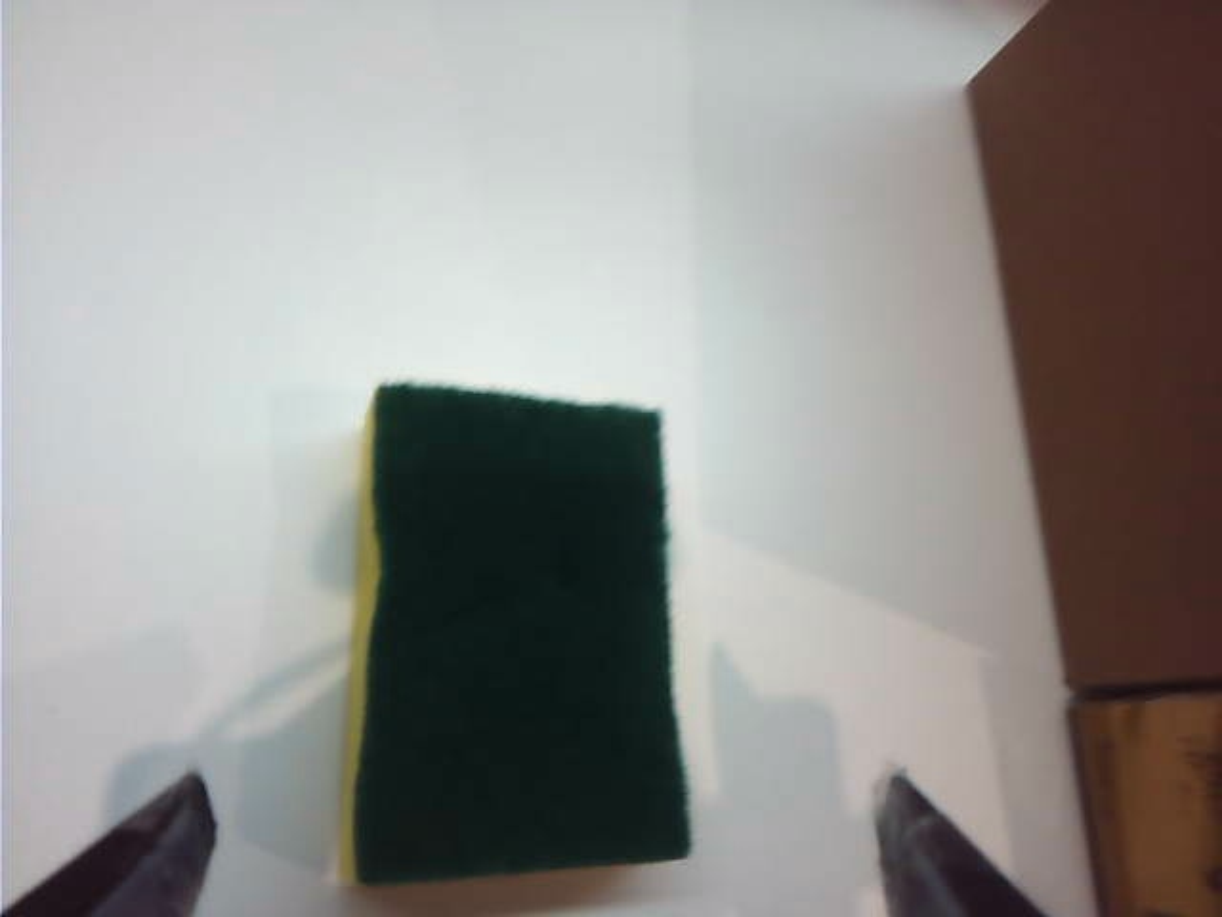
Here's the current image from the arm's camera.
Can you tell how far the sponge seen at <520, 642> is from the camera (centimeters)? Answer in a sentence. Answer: Relative to the camera, the sponge seen at <520, 642> sits at a depth of 19 centimeters.
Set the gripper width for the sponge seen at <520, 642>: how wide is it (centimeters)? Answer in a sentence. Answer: The width across the sponge seen at <520, 642> works out to 7 centimeters.
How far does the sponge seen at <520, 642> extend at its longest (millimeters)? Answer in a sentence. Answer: In the real world, the longest dimension of the sponge seen at <520, 642> is about 101 millimeters.
